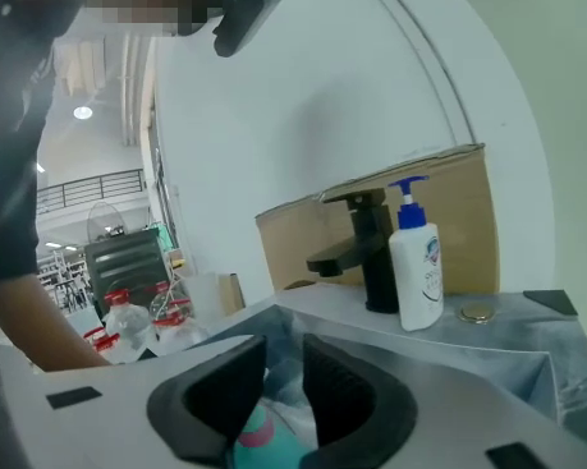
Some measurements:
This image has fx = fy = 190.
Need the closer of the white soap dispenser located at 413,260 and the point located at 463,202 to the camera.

white soap dispenser

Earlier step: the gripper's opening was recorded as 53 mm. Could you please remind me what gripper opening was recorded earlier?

It was 53 mm.

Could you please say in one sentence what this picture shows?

It shows a close view of a sink area with a dark tap and a pump bottle beside it, with dark gripper fingers in the foreground.

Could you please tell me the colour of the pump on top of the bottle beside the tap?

The pump is blue.

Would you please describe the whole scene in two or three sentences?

A grey sink with a black tap and a white pump bottle sits in front of a piece of cardboard and a pale wall. Dark gripper fingers reach over the basin, where something teal and pink can be seen. To the left are part of a person's arm, some clear containers with red tops, and a large indoor space with a railing.

